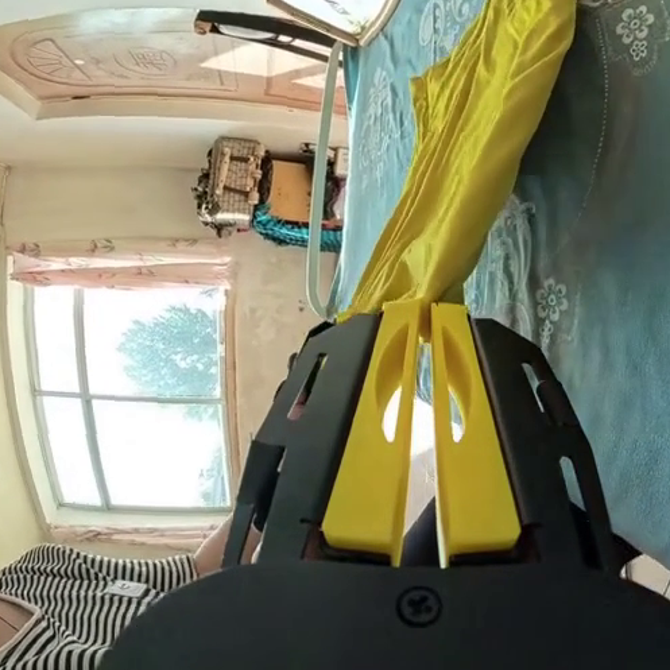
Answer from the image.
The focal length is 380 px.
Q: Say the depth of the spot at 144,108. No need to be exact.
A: 1.94 m
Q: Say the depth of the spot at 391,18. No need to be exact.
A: 0.78 m
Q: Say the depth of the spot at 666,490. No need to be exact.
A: 0.18 m
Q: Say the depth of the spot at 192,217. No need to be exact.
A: 3.20 m
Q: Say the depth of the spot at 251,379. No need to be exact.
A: 3.64 m
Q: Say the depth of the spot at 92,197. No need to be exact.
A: 2.96 m
